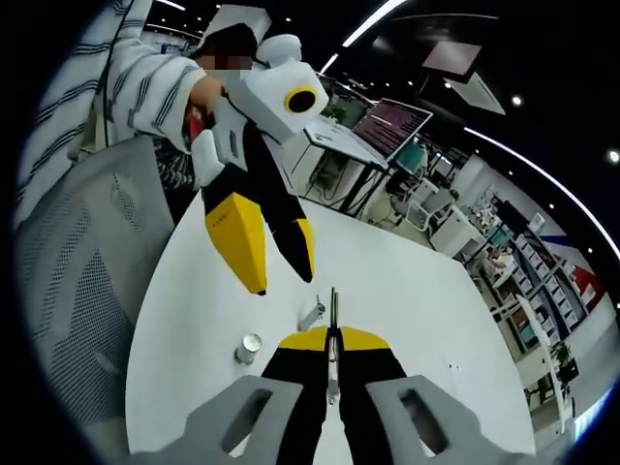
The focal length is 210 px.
The z-distance from the camera to the spot at (213, 394) is 0.15 m.
In this image, the depth of the spot at (360, 82) is roughly 4.06 m.
From the lens, the spot at (363, 179) is about 0.84 m away.
Seen from the camera, the spot at (463, 152) lies at a depth of 4.62 m.
In the real scene, the spot at (455, 184) and the spot at (450, 263) are separated by 5.42 m, point to point.
